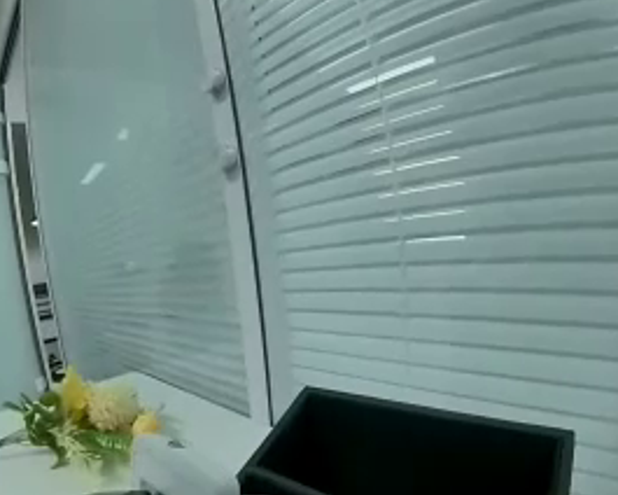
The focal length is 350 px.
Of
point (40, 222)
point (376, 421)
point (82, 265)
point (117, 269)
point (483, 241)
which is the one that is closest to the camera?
point (376, 421)

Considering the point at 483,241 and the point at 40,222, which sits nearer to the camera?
the point at 483,241

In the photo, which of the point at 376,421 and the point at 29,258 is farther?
the point at 29,258

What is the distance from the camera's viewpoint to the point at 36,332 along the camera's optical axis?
1.686 meters

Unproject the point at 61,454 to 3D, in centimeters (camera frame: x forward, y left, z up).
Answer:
(28.7, 27.4, -23.3)

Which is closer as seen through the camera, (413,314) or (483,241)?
(483,241)

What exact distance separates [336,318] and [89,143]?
68.7 centimetres

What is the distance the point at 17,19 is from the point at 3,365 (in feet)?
6.477

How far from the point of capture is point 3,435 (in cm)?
33.2

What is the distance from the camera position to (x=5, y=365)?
4.956 feet

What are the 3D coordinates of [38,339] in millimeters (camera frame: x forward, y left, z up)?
(1692, 1653, -519)

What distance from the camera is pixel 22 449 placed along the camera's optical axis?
302 millimetres

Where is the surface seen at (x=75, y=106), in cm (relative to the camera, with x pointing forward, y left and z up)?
(74.0, 53.9, 38.0)

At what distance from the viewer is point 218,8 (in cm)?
40.5

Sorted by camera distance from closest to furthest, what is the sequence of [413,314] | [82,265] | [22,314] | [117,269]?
[413,314] < [117,269] < [82,265] < [22,314]

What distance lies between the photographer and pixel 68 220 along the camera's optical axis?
2.816ft

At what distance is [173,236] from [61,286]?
30.33 inches

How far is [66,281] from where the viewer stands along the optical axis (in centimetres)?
94.4

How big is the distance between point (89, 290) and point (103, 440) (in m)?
0.634

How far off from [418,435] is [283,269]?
27.7 cm

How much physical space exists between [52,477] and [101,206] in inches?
23.18

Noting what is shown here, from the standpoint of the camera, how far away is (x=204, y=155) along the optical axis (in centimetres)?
46.4

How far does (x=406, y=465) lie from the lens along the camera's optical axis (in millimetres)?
157
